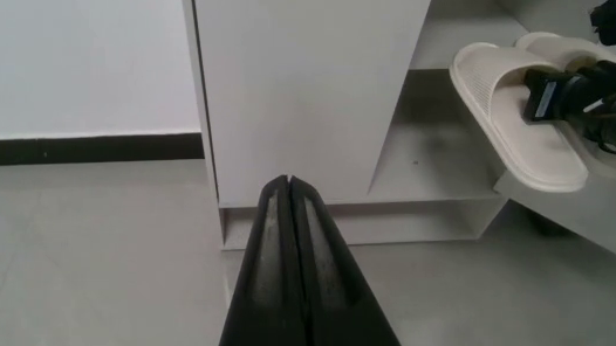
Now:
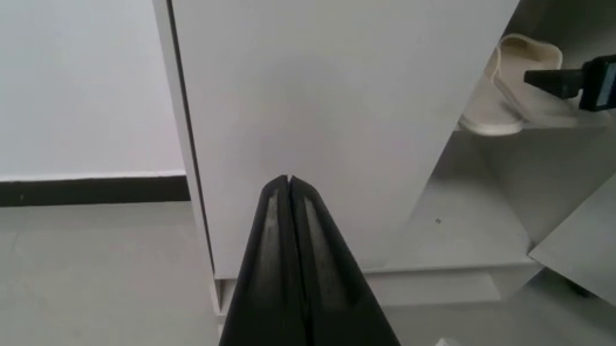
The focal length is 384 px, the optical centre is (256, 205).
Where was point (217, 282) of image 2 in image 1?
[221, 211]
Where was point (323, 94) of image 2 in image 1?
[309, 25]
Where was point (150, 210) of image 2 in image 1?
[160, 167]
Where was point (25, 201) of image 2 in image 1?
[48, 158]
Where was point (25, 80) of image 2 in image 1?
[54, 41]
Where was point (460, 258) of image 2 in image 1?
[432, 190]
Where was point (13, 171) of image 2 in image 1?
[39, 129]
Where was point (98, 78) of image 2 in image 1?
[119, 40]
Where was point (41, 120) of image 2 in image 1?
[67, 80]
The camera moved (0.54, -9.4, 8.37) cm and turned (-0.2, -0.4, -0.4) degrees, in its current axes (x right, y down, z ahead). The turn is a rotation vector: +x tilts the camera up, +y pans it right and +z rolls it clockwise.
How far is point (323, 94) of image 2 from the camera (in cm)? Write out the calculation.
Match in image 1: (309, 25)
Lens distortion: small
Corrected for the turn = (309, 25) rotated by (0.2, 0.4, 0.4) degrees = (313, 24)
Disparity in y = 24 − 94 = -70 px
Pixels from centre = 24 − 205 = -181 px
Depth = (focal length × move down − pixels from centre × move ahead) / disparity = (384 × (-9.4) − (-181) × 8.37) / (-70) = (-3609.6 − (-1514.97)) / (-70) = -2094.63 / (-70) = 29.9 cm
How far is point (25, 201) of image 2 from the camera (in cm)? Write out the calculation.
Match in image 1: (48, 158)
Lens distortion: small
Corrected for the turn = (48, 158) rotated by (0.2, 0.4, 0.4) degrees = (52, 155)
Disparity in y = 155 − 201 = -46 px
Pixels from centre = 155 − 205 = -50 px
Depth = (focal length × move down − pixels from centre × move ahead) / disparity = (384 × (-9.4) − (-50) × 8.37) / (-46) = (-3609.6 − (-418.5)) / (-46) = -3191.1 / (-46) = 69.4 cm
